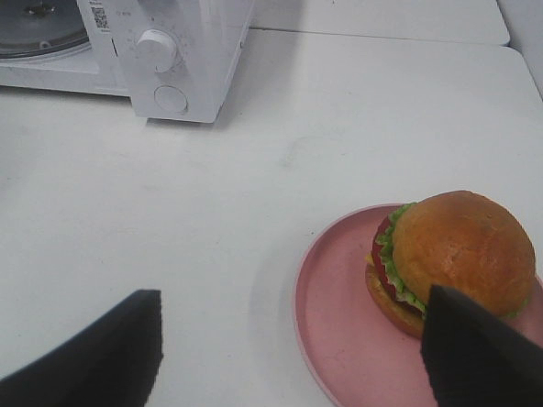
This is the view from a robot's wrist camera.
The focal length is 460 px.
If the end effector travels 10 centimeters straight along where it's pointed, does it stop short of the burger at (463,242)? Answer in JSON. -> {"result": true}
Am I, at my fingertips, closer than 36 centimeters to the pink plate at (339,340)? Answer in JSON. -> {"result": true}
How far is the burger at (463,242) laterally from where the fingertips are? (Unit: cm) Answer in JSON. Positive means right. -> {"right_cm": 11.6}
